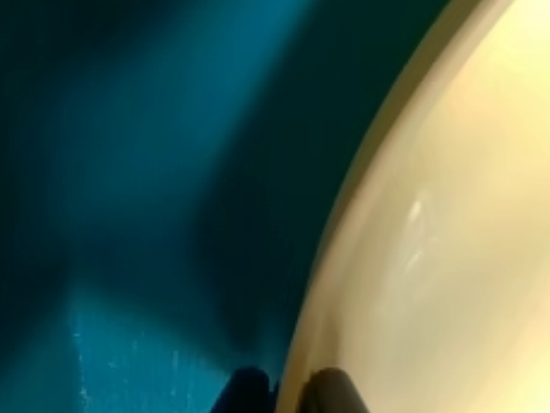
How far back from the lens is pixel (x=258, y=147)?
0.086 metres.
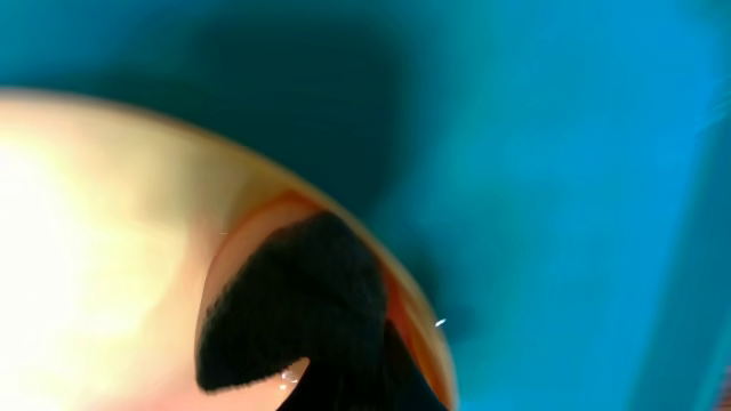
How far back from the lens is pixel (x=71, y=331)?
0.113 metres.
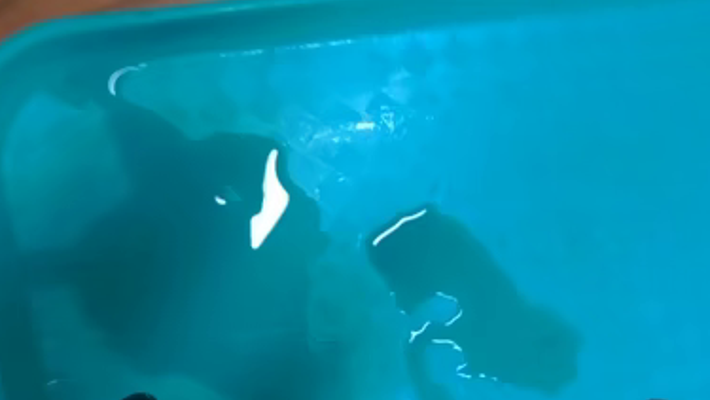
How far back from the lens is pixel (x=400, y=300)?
0.247 metres.
